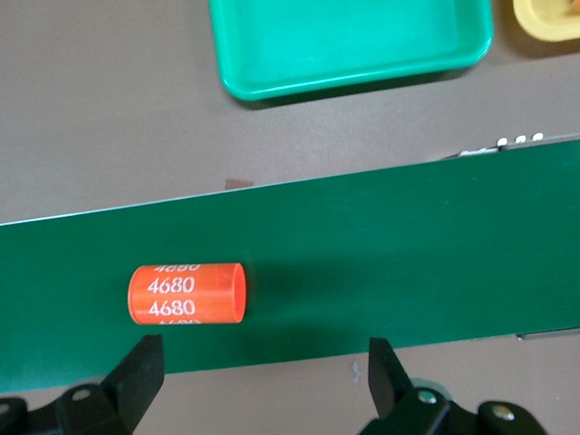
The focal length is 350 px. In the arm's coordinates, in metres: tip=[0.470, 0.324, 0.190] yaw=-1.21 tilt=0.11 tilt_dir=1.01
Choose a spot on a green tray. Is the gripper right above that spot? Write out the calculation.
Green tray: pixel (278, 47)
Going straight down, the gripper lands at: (288, 286)
Gap right in the picture ≈ -0.011 m
Gap up in the picture ≈ 0.225 m
Picture right, in the arm's axes = (cos(yaw), sin(yaw)) = (cos(-1.21), sin(-1.21)) = (0.353, -0.936)
Picture up, in the arm's axes = (-sin(yaw), cos(yaw)) = (0.936, 0.353)
Move = gap right * picture right + gap up * picture up = -0.011 * (0.353, -0.936) + 0.225 * (0.936, 0.353) = (0.207, 0.090) m
Target = tip + move = (0.470, 0.324) + (0.207, 0.090) = (0.677, 0.414) m
Distance to move = sqrt(0.207^2 + 0.090^2) = 0.226 m
Lined up (within 0.02 m)? 0.226 >= 0.02, so no
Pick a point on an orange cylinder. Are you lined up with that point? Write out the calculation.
Orange cylinder: pixel (168, 294)
Going straight down, the gripper lands at: (288, 286)
Gap right in the picture ≈ -0.087 m
Gap up in the picture ≈ 0.003 m
Picture right, in the arm's axes = (cos(yaw), sin(yaw)) = (cos(-1.21), sin(-1.21)) = (0.353, -0.936)
Picture up, in the arm's axes = (-sin(yaw), cos(yaw)) = (0.936, 0.353)
Move = gap right * picture right + gap up * picture up = -0.087 * (0.353, -0.936) + 0.003 * (0.936, 0.353) = (-0.028, 0.082) m
Target = tip + move = (0.470, 0.324) + (-0.028, 0.082) = (0.442, 0.406) m
Distance to move = sqrt((-0.028)^2 + 0.082^2) = 0.087 m
Lined up (within 0.02 m)? 0.087 >= 0.02, so no
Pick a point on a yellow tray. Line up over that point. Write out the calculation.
Yellow tray: pixel (550, 20)
Going straight down, the gripper lands at: (288, 286)
Gap right in the picture ≈ 0.248 m
Gap up in the picture ≈ 0.239 m
Picture right, in the arm's axes = (cos(yaw), sin(yaw)) = (cos(-1.21), sin(-1.21)) = (0.353, -0.936)
Picture up, in the arm's axes = (-sin(yaw), cos(yaw)) = (0.936, 0.353)
Move = gap right * picture right + gap up * picture up = 0.248 * (0.353, -0.936) + 0.239 * (0.936, 0.353) = (0.311, -0.148) m
Target = tip + move = (0.470, 0.324) + (0.311, -0.148) = (0.781, 0.176) m
Distance to move = sqrt(0.311^2 + (-0.148)^2) = 0.344 m
Lined up before the move (within 0.02 m)? 0.344 >= 0.02, so no
